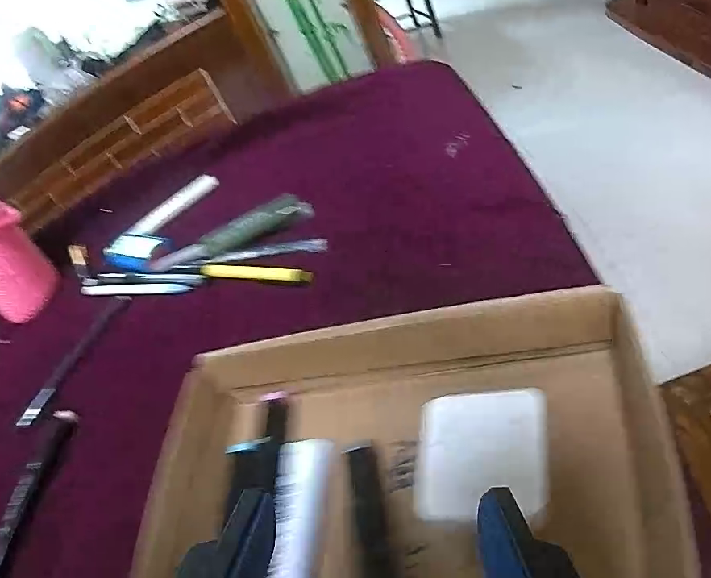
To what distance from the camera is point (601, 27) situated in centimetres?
230.8

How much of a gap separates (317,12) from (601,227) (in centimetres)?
96.0

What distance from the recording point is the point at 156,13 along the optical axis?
1.000 m

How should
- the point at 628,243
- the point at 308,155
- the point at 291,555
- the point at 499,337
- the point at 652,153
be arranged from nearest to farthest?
the point at 291,555, the point at 499,337, the point at 308,155, the point at 628,243, the point at 652,153

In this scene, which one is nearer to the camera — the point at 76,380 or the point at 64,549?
the point at 64,549

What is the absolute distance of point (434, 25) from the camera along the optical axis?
2.753m

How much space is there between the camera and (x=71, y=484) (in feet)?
0.917

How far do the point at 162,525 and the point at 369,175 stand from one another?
291mm

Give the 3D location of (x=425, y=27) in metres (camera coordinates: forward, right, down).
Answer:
(2.864, 0.424, -1.705)

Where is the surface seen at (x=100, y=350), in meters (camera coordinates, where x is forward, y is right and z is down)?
(0.367, -0.210, 0.043)

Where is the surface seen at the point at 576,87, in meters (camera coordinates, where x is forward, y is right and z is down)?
(1.875, 0.930, -0.910)

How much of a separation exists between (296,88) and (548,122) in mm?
1042

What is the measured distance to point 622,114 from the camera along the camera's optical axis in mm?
1651

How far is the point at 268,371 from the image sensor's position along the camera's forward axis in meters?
0.246

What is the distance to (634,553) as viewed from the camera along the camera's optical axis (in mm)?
137

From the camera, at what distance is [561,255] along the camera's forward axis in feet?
0.869

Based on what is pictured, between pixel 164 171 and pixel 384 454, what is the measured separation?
46.0 cm

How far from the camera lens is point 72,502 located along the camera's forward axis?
26.9 centimetres

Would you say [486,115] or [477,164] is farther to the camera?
[486,115]

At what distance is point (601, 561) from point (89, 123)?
1.243 meters

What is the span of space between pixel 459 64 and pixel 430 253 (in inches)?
94.68

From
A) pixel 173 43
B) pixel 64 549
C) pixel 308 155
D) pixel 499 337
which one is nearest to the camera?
pixel 499 337

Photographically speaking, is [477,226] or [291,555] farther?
[477,226]
